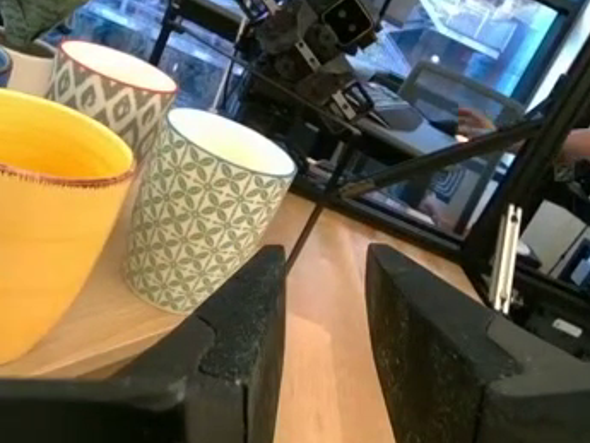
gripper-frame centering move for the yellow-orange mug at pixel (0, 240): left by 113 millimeters / down by 41 millimeters
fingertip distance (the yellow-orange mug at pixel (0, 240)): 150 millimeters
